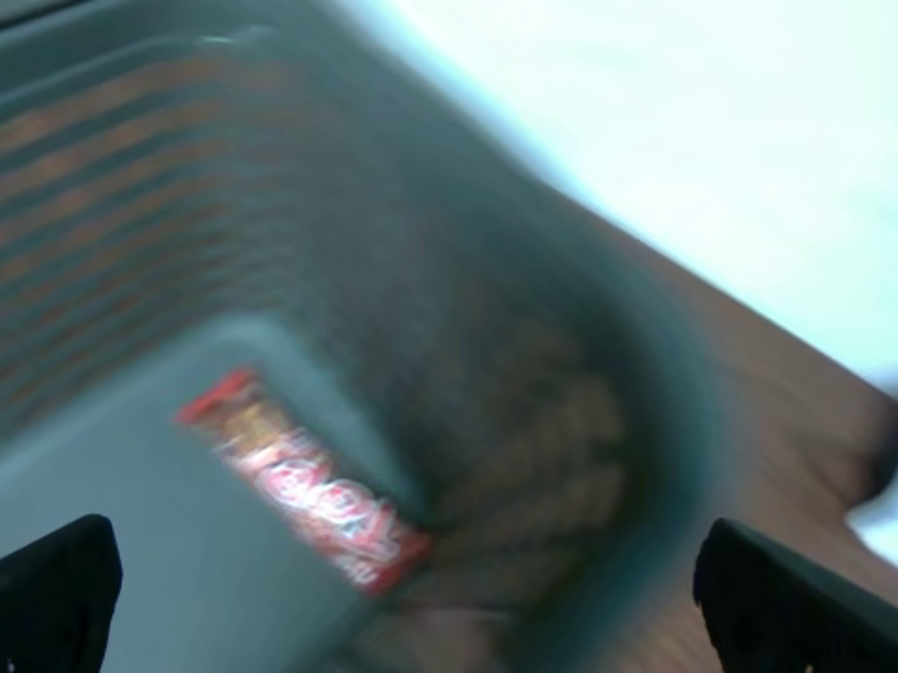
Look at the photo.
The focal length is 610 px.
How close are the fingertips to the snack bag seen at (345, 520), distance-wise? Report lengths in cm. 32.9 centimeters.
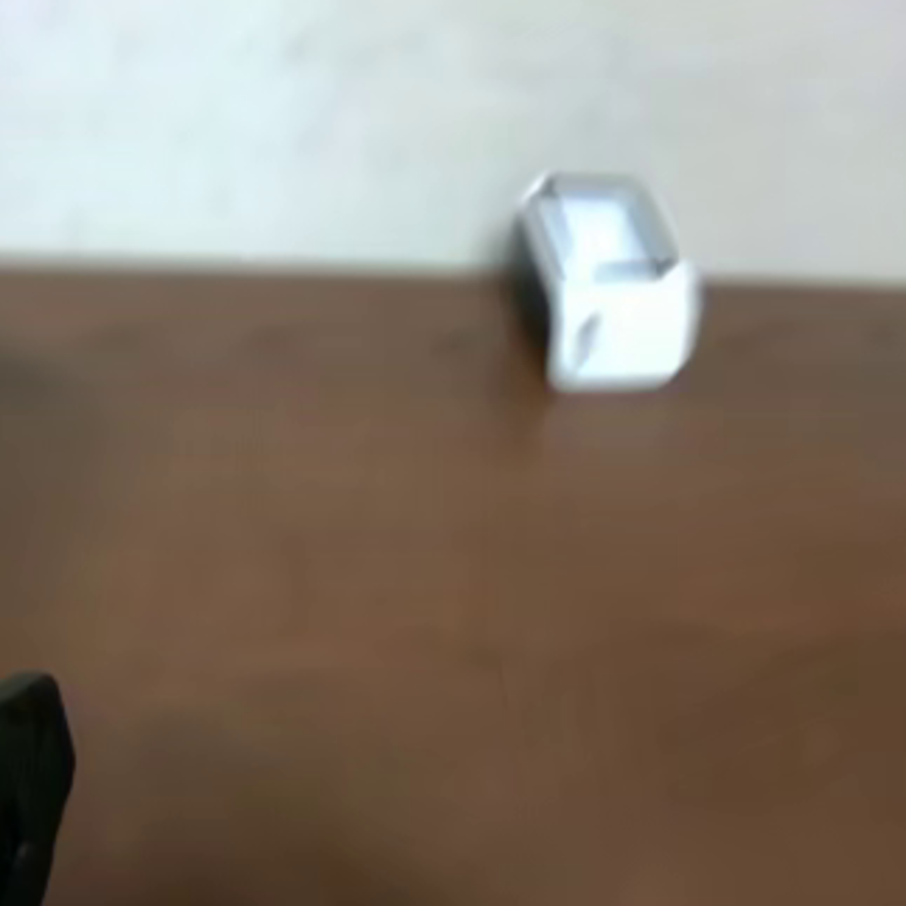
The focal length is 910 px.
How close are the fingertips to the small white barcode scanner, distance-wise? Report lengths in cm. 44.2 centimeters.
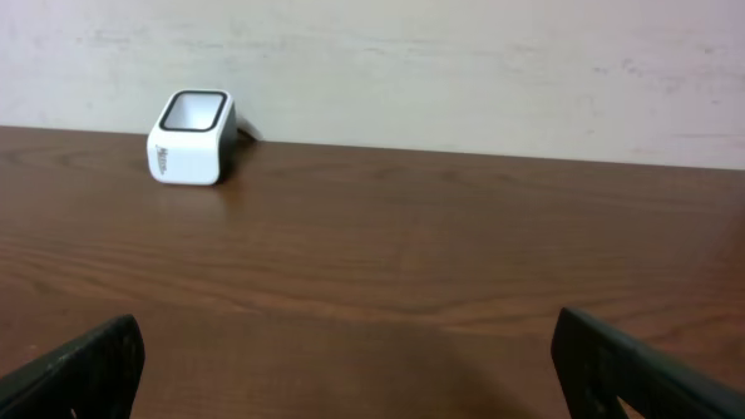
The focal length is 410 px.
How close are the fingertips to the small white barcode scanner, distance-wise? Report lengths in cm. 43.4 centimeters.
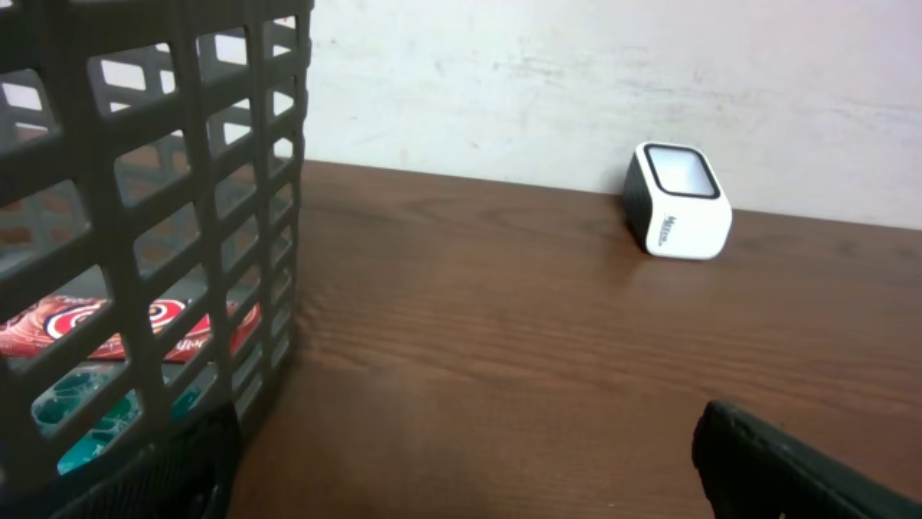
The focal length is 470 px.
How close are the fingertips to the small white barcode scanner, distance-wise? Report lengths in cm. 44.2 centimeters.
